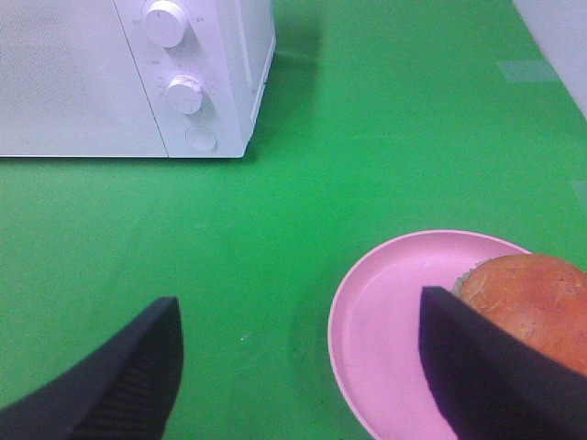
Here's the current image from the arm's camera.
Operator: how much sideways and how much vertical for the gripper to target the round pink plate near column 391, row 329
a) left 8.6cm and up 16.6cm b) right 8.6cm and down 16.6cm c) right 8.6cm and up 16.6cm d) left 8.6cm and down 16.6cm
Robot: b)
Operator: The burger near column 532, row 298 is on the left or the right of the end effector?
a) right b) left
Robot: a)
Operator: Estimate depth: the burger near column 532, row 298.
a) 48.4cm b) 82.9cm c) 28.3cm d) 141.9cm
Robot: c)
Operator: How far does the arm still need to advance before the fingertips are even with the round pink plate near column 391, row 329?
a) 22.2cm b) 12.3cm
Robot: a)
